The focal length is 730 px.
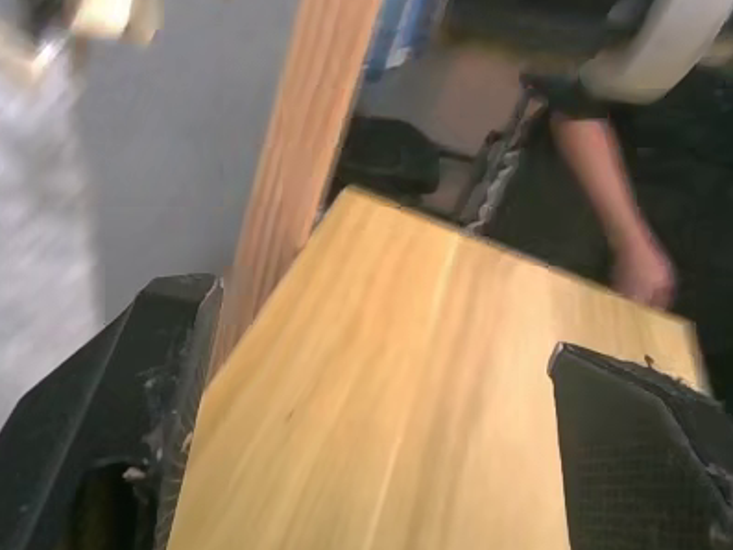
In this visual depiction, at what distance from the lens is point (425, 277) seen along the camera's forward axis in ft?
1.503

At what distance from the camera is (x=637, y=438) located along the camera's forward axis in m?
0.080

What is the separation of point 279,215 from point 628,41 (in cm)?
31.4

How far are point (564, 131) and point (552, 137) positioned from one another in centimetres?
2.2

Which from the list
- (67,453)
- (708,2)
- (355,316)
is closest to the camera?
(67,453)

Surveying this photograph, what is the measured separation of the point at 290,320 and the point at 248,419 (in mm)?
81

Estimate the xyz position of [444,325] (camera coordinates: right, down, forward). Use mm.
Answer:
(44, 30, 422)

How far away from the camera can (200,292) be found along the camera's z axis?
0.281 feet

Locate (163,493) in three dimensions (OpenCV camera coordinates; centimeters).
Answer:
(-1.8, 1.9, 6.3)

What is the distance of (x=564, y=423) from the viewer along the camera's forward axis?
0.325 feet

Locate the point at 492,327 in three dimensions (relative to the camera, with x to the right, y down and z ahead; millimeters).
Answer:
(73, 31, 430)

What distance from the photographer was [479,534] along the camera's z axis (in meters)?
0.301

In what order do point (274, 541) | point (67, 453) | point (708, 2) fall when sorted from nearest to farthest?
1. point (67, 453)
2. point (708, 2)
3. point (274, 541)

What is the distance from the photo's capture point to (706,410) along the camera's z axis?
0.251ft

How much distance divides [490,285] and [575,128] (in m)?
0.551

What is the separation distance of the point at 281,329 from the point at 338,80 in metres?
0.132

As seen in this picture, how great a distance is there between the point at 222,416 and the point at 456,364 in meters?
0.136

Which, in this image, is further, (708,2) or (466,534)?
(466,534)

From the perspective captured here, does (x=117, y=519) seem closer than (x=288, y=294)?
Yes

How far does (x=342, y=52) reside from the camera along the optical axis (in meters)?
0.371

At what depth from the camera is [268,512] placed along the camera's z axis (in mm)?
289

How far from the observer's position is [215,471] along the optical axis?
295 millimetres

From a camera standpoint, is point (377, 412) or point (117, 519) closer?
point (117, 519)
